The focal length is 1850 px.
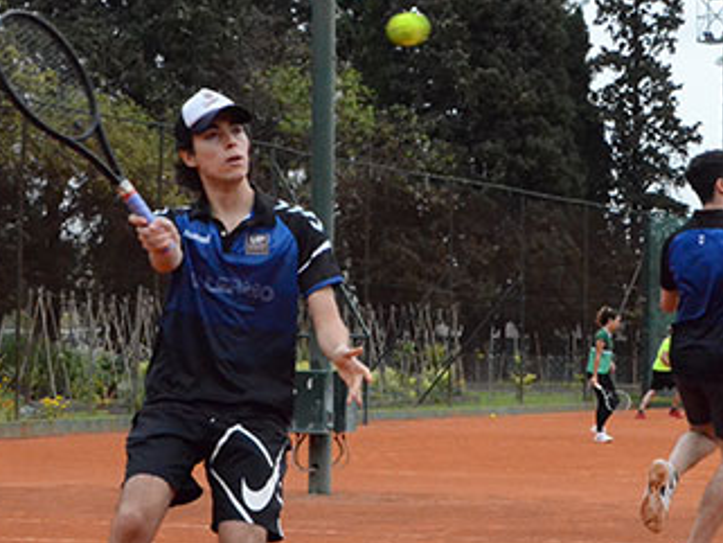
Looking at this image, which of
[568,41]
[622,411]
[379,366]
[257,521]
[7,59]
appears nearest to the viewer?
[257,521]

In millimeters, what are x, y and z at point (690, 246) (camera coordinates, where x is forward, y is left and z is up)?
(7739, -1386, 105)

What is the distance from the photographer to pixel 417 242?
2846 centimetres

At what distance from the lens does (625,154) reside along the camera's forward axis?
6032 centimetres

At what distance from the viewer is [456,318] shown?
29437 millimetres

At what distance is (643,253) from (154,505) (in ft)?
104

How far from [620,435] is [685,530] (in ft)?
44.3

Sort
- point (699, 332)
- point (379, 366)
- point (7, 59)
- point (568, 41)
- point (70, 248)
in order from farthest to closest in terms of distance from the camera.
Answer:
1. point (568, 41)
2. point (379, 366)
3. point (70, 248)
4. point (699, 332)
5. point (7, 59)

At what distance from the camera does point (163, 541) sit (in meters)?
9.85

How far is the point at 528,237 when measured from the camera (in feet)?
104

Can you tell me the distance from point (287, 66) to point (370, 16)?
5466 mm

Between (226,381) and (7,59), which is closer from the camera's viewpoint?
(226,381)

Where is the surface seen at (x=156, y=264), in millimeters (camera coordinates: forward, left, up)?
(4913, 540, 17)

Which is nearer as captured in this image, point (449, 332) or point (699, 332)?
point (699, 332)

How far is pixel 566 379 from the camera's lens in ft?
110

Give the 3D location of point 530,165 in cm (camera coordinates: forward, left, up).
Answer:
(5254, -481, 302)

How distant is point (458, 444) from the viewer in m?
20.9

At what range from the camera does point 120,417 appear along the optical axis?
75.9 feet

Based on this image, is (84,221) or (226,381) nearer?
(226,381)

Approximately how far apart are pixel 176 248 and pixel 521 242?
2673cm

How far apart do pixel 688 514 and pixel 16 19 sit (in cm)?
680

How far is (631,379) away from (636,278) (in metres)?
3.23

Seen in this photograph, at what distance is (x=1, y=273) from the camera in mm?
22089
